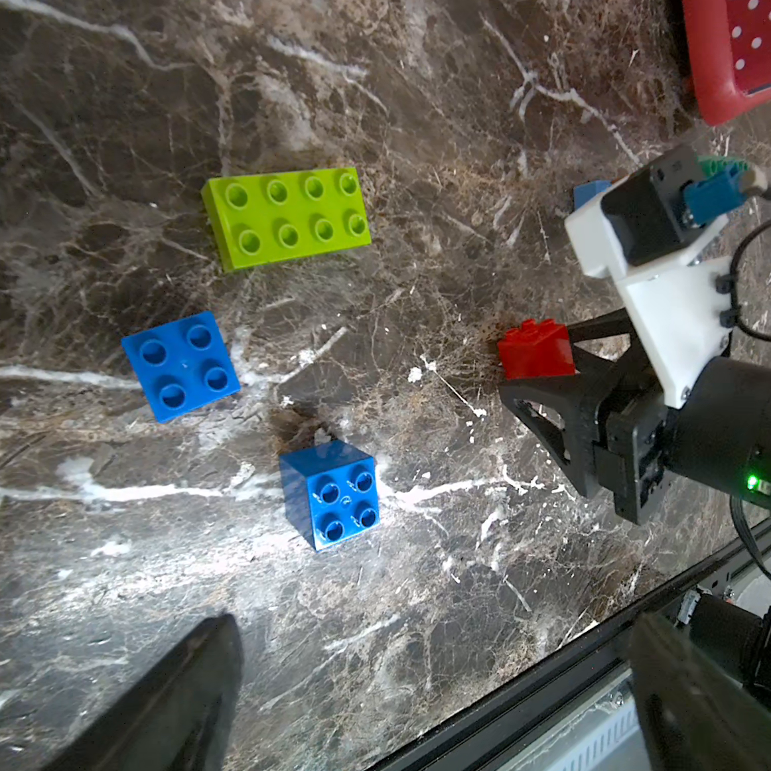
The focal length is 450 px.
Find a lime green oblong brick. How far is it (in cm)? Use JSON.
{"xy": [286, 217], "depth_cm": 18.5}
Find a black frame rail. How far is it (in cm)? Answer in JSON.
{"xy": [523, 685], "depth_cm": 34.0}
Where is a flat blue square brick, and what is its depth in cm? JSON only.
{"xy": [180, 365], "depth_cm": 16.8}
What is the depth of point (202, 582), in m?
0.199
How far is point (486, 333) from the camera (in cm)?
28.4
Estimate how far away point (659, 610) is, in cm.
44.3
